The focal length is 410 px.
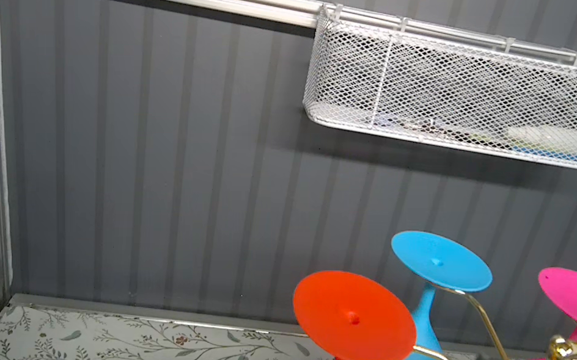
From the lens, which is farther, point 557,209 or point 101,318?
point 557,209

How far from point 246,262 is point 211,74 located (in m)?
0.288

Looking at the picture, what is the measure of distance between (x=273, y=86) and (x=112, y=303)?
0.411 meters

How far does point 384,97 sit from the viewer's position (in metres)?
0.448

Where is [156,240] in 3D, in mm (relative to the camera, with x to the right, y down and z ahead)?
(-208, 87, 645)

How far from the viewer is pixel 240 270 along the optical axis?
2.223 ft

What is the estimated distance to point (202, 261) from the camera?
0.666 metres

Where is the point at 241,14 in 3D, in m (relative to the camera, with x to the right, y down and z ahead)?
(-0.063, -0.204, 0.523)

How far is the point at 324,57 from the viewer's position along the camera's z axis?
0.449 meters

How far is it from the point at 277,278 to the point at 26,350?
1.196 ft

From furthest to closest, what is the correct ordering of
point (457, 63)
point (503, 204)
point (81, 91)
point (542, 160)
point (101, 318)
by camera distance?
point (503, 204)
point (101, 318)
point (81, 91)
point (542, 160)
point (457, 63)

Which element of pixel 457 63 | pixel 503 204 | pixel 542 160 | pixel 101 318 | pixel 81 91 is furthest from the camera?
pixel 503 204

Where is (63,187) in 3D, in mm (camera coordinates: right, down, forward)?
(-336, 9, 600)

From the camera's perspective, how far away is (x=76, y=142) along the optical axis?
22.59 inches

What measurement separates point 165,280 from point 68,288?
158 mm

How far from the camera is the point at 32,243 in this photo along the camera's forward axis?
2.074 ft

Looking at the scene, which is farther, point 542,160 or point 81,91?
point 81,91

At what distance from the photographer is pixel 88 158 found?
0.585 m

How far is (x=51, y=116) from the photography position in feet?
1.826

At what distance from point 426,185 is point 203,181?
340 mm

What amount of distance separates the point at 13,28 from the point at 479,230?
0.731m

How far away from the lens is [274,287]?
2.279 feet
